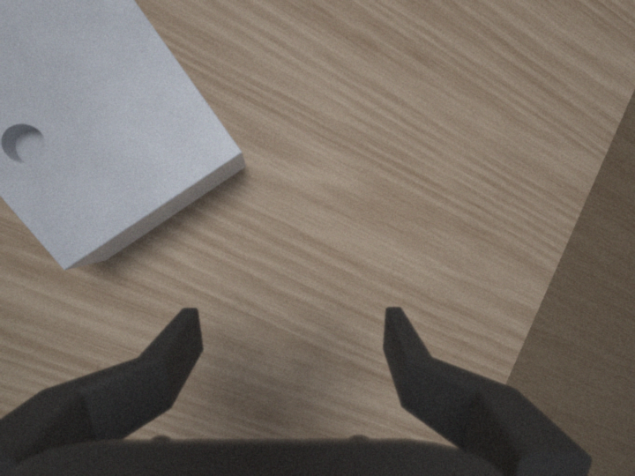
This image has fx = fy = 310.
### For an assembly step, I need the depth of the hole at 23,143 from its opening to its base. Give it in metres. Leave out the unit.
0.010

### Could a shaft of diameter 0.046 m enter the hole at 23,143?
No.

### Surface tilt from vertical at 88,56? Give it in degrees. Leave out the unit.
90

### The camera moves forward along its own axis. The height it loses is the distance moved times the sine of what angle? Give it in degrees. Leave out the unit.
79

